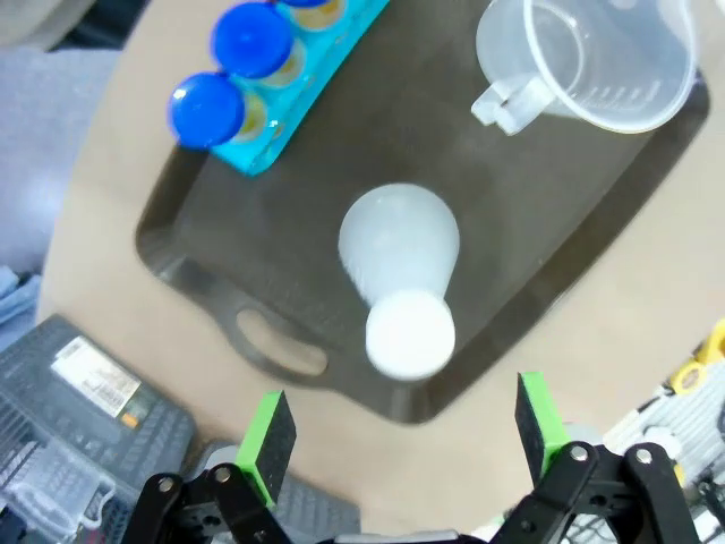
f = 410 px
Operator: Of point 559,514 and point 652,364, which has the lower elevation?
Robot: Point 652,364.
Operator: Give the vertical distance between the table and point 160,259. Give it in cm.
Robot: 2.0 centimeters.
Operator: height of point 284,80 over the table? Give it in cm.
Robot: 6.6 centimeters.
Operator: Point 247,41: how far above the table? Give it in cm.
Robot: 12.1 centimeters.
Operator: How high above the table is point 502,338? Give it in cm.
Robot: 2.4 centimeters.
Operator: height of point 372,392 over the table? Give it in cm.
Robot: 1.6 centimeters.
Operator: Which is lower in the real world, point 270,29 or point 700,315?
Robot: Point 700,315.
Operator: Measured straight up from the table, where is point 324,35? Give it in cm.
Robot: 6.4 centimeters.
